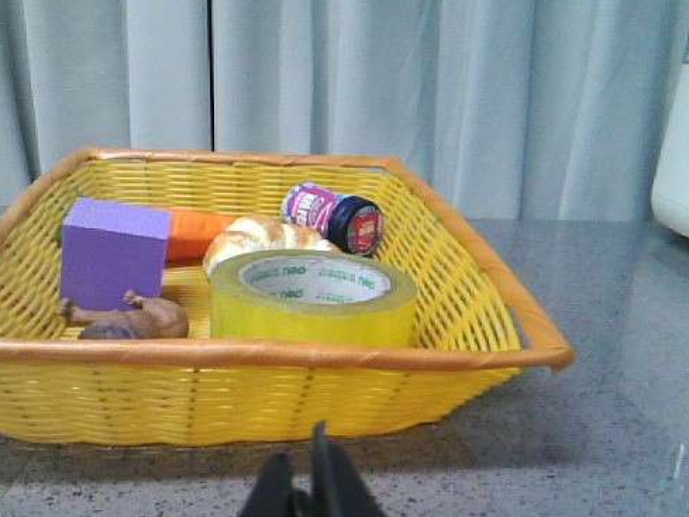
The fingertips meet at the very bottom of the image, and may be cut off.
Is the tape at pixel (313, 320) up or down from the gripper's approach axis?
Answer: down
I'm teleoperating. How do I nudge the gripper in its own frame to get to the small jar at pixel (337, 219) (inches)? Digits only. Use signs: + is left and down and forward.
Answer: (-1.1, 1.9, 16.8)
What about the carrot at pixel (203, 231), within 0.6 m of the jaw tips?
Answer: yes
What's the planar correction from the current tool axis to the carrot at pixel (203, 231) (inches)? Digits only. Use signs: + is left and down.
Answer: (3.0, 2.2)
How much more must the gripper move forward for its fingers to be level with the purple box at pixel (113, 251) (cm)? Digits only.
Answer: 30.3
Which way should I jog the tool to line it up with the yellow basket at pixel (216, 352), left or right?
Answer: left
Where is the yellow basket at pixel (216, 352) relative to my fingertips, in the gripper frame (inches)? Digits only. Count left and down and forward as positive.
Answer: (1.4, 1.5, 5.8)
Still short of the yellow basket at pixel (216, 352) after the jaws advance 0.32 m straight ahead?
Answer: no
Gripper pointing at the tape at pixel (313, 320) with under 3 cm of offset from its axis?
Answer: no
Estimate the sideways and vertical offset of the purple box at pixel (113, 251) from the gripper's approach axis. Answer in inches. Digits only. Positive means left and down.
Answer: (4.5, 1.6)
